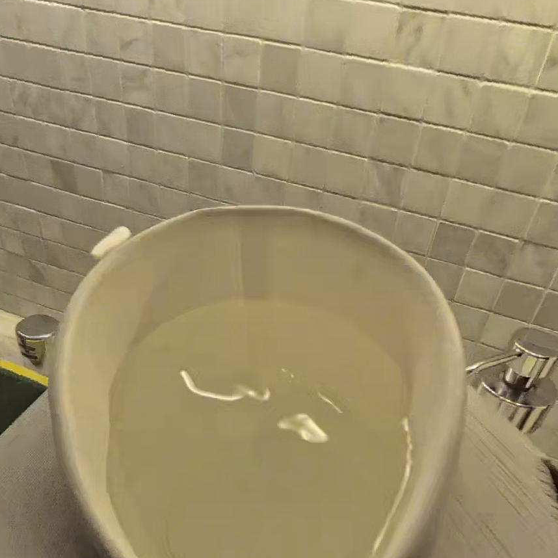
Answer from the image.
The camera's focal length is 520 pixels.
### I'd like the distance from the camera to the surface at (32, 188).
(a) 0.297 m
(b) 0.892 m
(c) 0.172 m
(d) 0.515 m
d

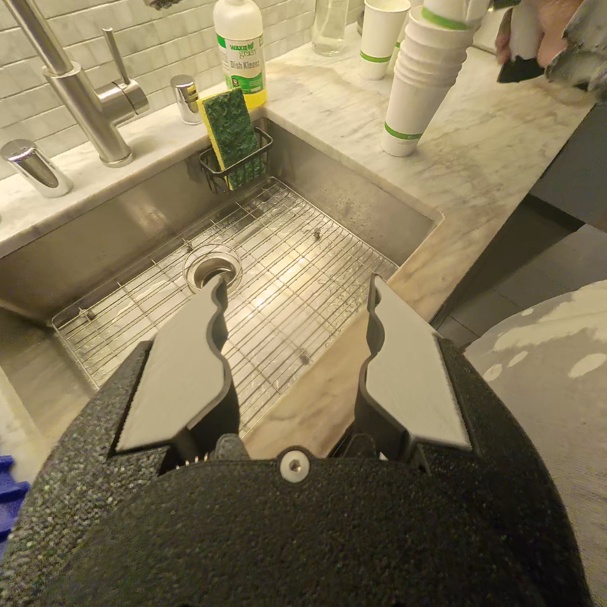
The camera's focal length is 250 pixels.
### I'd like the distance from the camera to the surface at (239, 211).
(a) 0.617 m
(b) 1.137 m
a

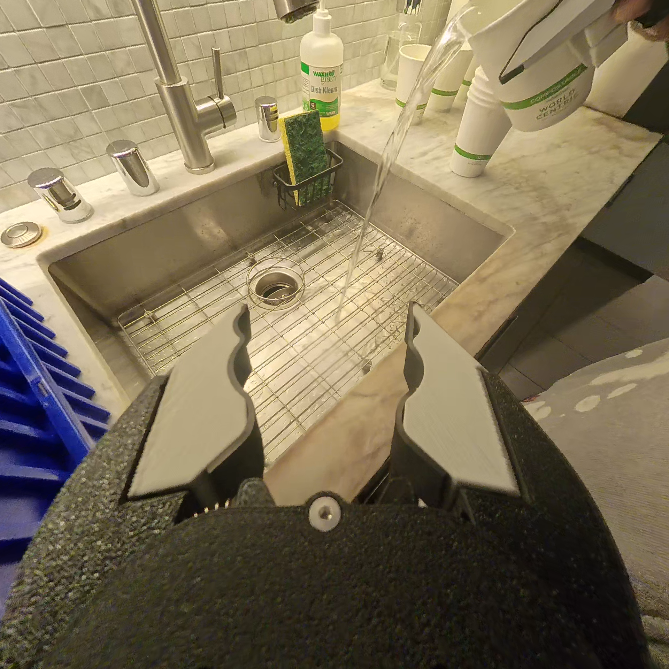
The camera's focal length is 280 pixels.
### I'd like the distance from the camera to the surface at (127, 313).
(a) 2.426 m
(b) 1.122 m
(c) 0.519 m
c

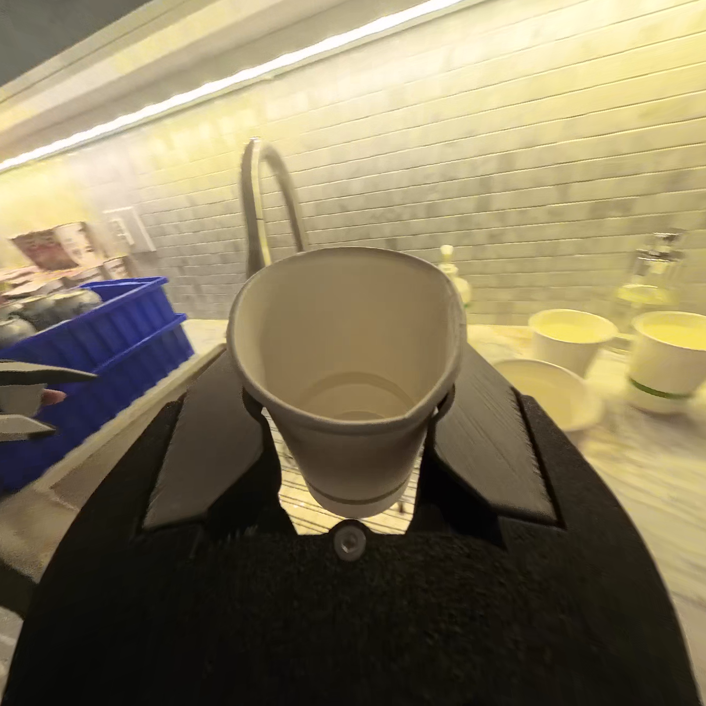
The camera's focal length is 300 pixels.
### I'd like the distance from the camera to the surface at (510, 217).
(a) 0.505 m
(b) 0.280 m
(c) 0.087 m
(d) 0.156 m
a

